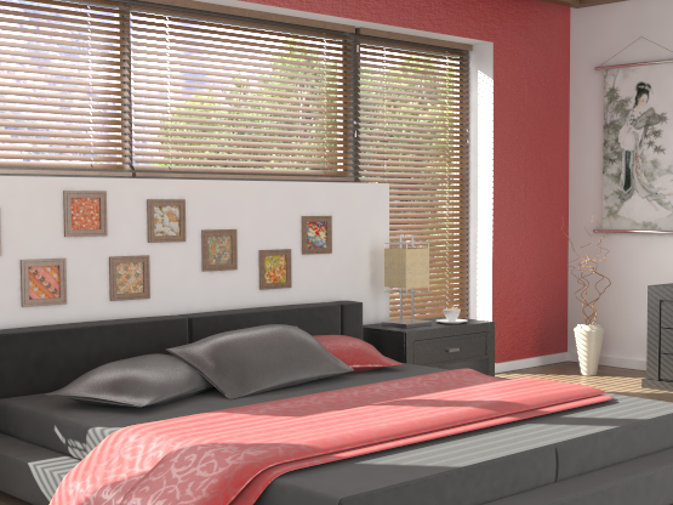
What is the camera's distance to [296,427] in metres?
3.49

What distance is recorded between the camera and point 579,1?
6.82m

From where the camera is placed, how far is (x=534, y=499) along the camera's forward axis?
3.21m

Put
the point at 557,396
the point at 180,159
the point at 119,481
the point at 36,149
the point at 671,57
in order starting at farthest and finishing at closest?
the point at 671,57 > the point at 180,159 > the point at 36,149 > the point at 557,396 > the point at 119,481

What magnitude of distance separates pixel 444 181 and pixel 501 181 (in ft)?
1.26

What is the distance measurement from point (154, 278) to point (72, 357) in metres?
0.62

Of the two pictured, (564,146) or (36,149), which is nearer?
(36,149)

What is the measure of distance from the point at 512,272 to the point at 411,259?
1.39 metres

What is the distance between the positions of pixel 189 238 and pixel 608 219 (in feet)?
10.2

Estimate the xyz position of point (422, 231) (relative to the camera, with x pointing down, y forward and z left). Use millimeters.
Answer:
(-131, 6649, -535)

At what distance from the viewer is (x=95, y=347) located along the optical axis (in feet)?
15.4

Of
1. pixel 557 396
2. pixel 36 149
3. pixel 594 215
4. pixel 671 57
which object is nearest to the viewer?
pixel 557 396

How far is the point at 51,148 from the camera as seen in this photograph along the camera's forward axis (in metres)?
5.06

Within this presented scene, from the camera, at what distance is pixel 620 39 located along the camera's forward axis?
695 centimetres

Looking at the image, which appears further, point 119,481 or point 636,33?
point 636,33

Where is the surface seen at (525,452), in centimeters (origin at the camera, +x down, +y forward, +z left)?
(63, 333, -59)

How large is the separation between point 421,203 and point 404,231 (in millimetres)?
221

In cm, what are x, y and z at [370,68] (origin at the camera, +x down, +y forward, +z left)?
(-109, 639, -20)

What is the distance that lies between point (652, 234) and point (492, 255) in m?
1.05

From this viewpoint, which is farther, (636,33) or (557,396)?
(636,33)

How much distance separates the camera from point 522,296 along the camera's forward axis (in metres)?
7.01

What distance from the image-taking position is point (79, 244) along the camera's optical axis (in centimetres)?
484

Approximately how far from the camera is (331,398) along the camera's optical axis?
13.5 ft
